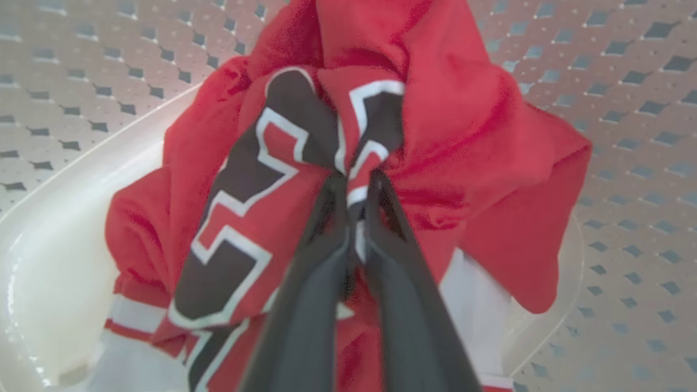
I need the actual distance from pixel <592, 368> to pixel <162, 114>, not the on-screen one. Give it in cm. 20.8 cm
Which object has the greater depth, pixel <48, 244> or pixel <567, 51>? Pixel <48, 244>
How far does pixel <603, 301> lie from the point of view of this shot? Give it in cm. 17.2 cm
For pixel <665, 66> and pixel <162, 114>, which is farther from the camera? Pixel <162, 114>
I'd like the distance from the camera to pixel <592, 368>. Give it in cm. 16.3 cm
please estimate depth for pixel <506, 292>
Give it in cm. 15.3 cm
How far is pixel <506, 292> away from pixel <665, 66>? Give it in cm. 9.6 cm
